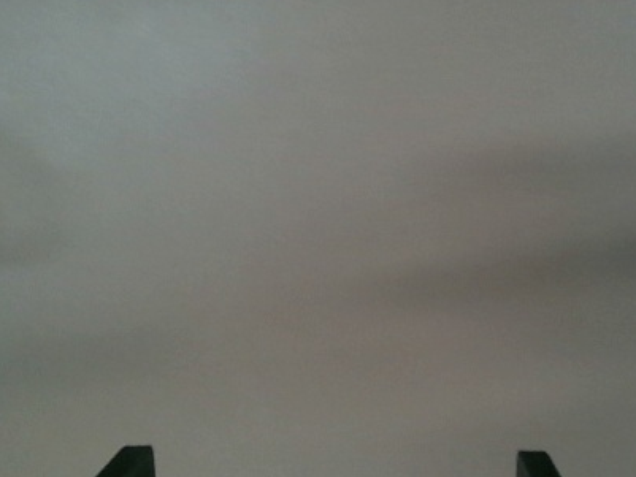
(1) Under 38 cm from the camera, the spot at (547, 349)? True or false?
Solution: False.
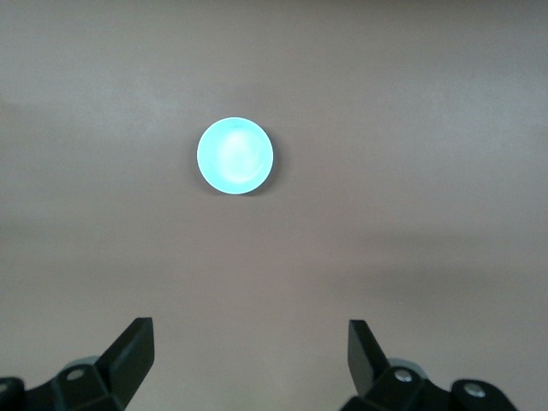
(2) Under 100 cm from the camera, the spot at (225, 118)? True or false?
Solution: True.
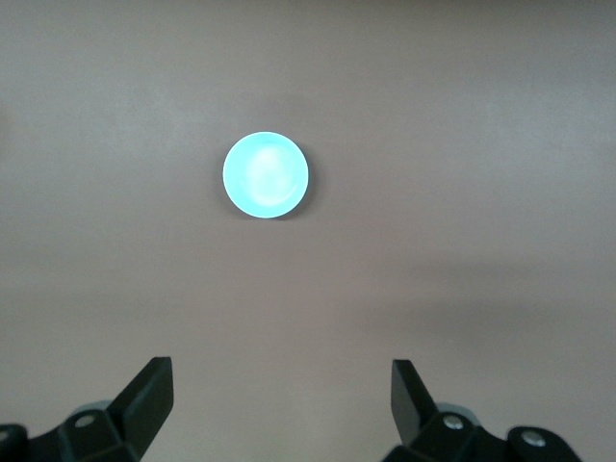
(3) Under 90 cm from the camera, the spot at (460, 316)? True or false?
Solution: True.
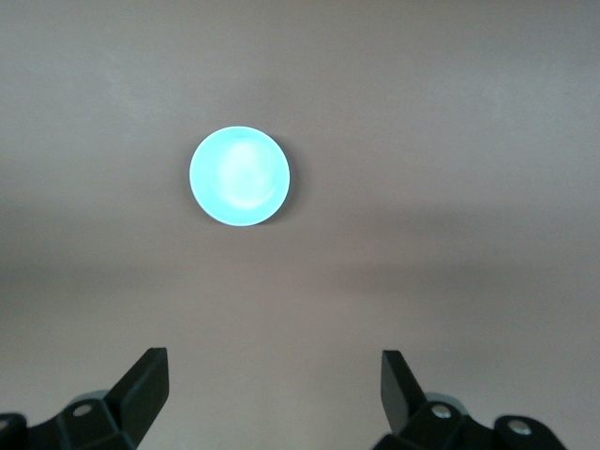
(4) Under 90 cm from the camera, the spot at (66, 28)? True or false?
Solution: True.
